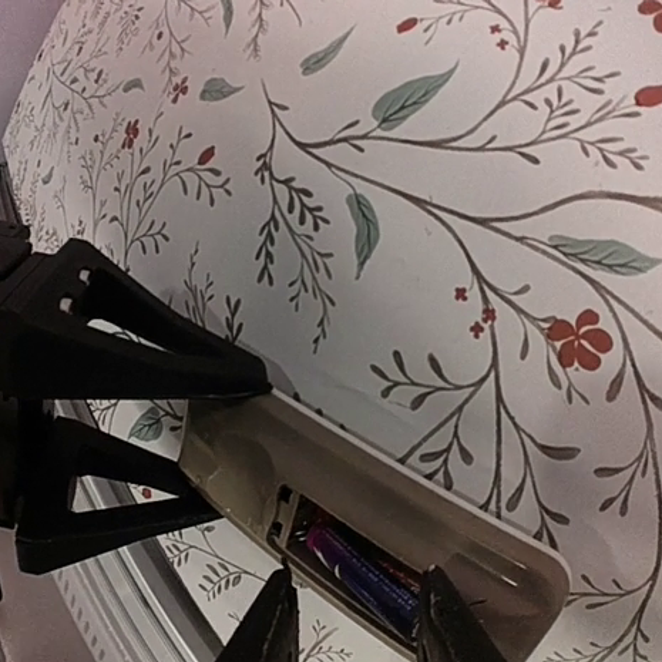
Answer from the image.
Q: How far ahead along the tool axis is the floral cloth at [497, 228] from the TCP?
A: 59 millimetres.
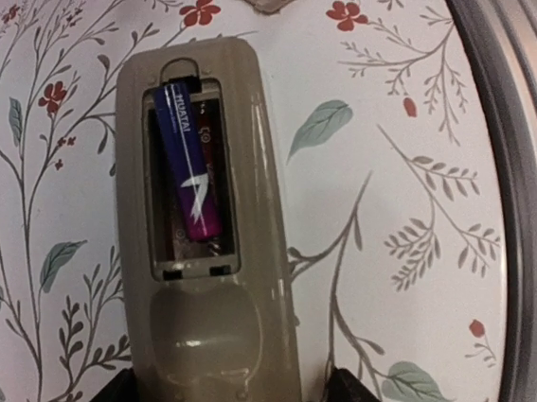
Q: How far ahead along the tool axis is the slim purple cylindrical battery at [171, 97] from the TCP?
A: 29 millimetres.
